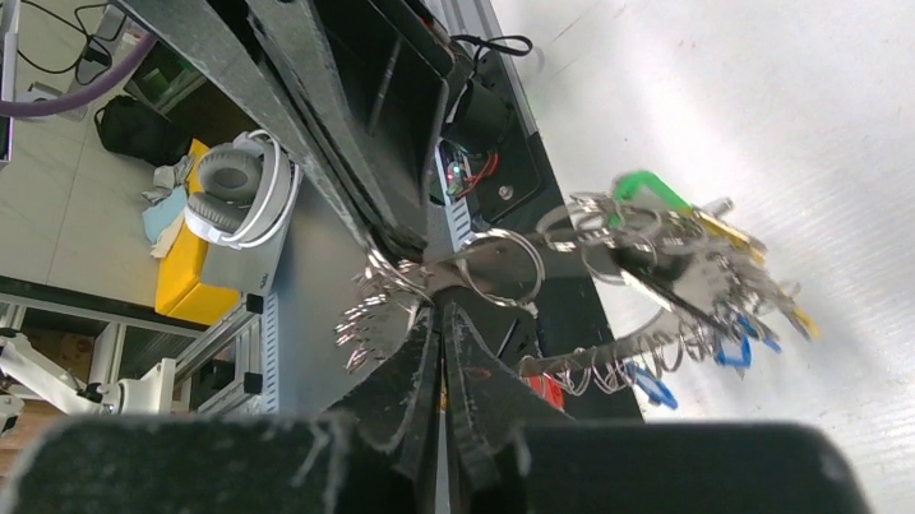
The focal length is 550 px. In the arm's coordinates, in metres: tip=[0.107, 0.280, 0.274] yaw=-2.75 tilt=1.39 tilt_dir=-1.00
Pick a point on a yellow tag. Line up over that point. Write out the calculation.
Yellow tag: pixel (802, 320)
Where the gripper would land: (760, 416)
Offset right in the image ≈ 0.033 m
Offset up in the image ≈ 0.051 m
Image right, in the arm's axes = (cos(yaw), sin(yaw)) = (cos(-2.75), sin(-2.75)) = (-0.924, -0.382)
Image up, in the arm's axes = (-sin(yaw), cos(yaw)) = (0.382, -0.924)
Move = offset right · image right + offset up · image up = 0.033 · (-0.924, -0.382) + 0.051 · (0.382, -0.924) = (-0.011, -0.060) m
New position = tip + move = (0.107, 0.280) + (-0.011, -0.060) = (0.096, 0.220) m
Distance to move = √((-0.011)² + (-0.060)²) = 0.061 m
Already lined up (within 0.02 m)? 0.061 ≥ 0.02, so no
